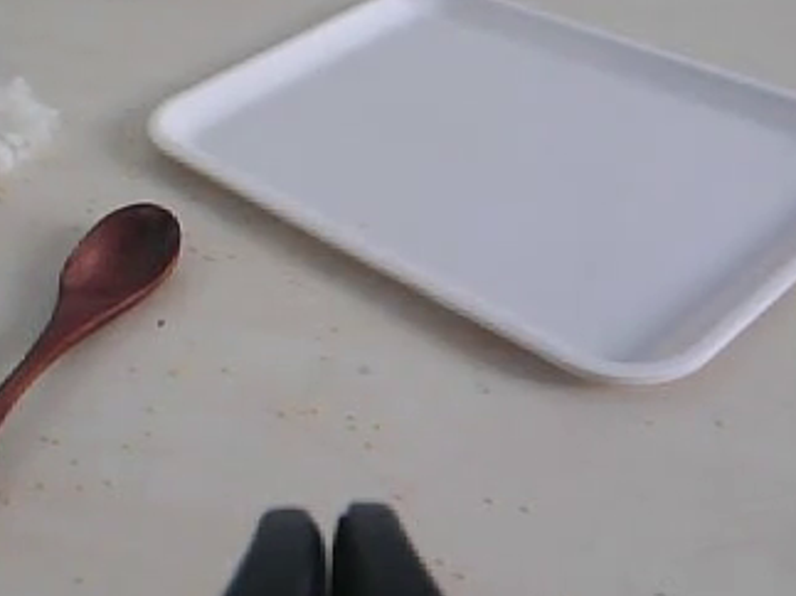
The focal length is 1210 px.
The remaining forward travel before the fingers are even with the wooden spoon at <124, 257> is 0.314m.
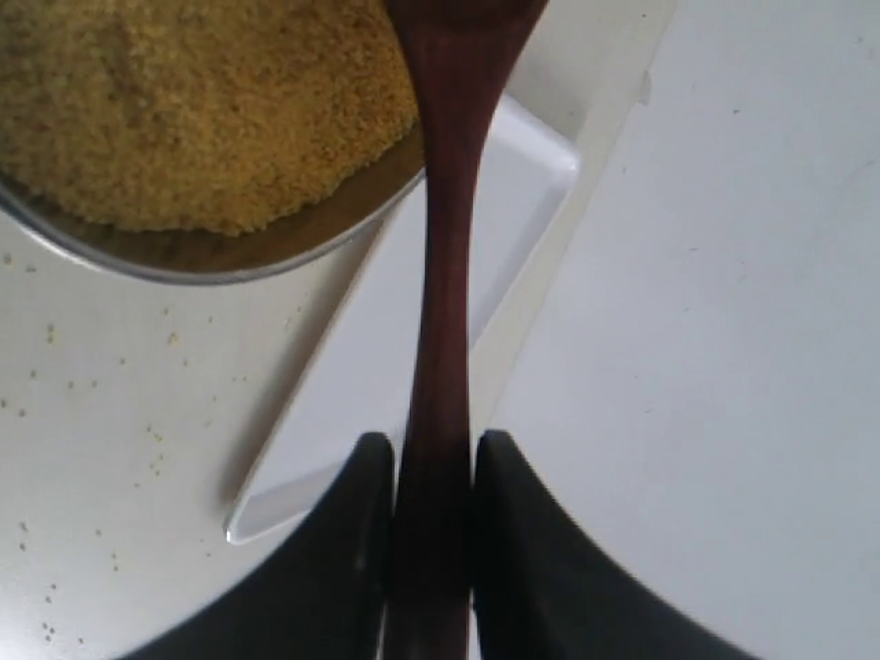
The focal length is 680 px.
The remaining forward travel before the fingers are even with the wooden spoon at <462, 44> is 0.011m.
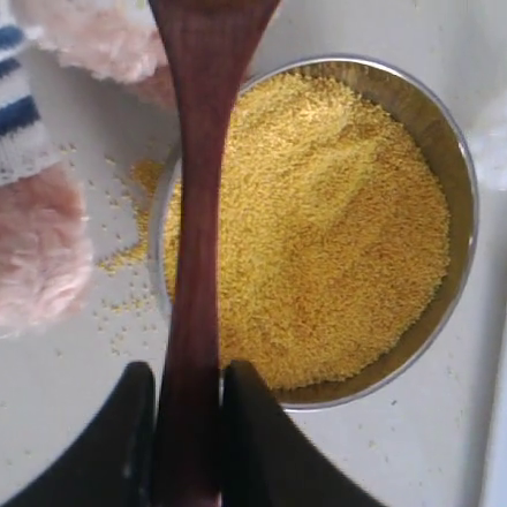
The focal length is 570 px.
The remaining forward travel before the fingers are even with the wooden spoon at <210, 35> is 0.012m.
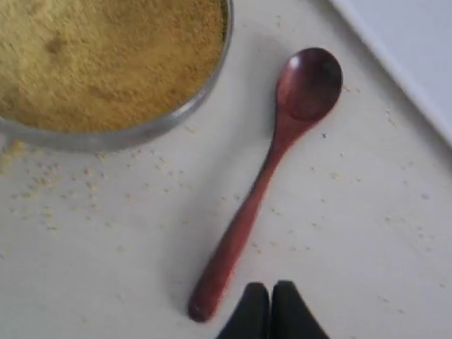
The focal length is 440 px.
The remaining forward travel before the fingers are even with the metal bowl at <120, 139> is 0.089m.
